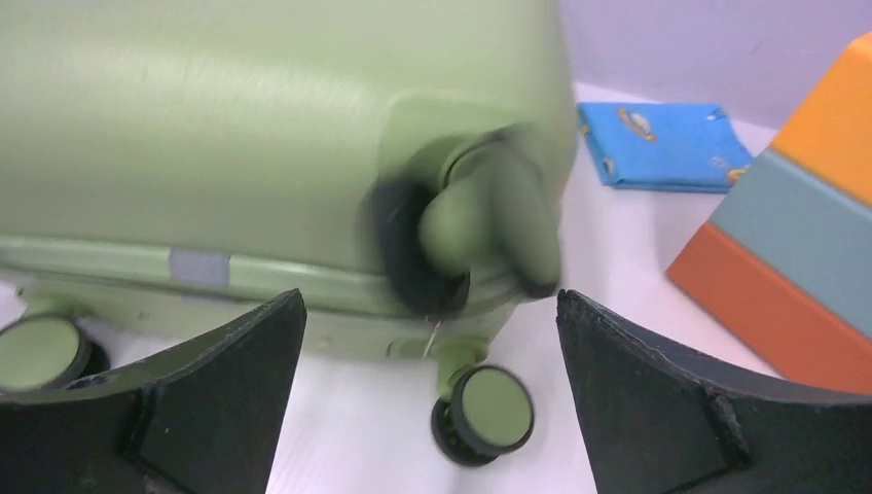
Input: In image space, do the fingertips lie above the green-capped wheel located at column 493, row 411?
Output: yes
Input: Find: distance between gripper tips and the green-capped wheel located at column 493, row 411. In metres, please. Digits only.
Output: 0.144
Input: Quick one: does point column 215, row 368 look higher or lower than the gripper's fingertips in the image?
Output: lower
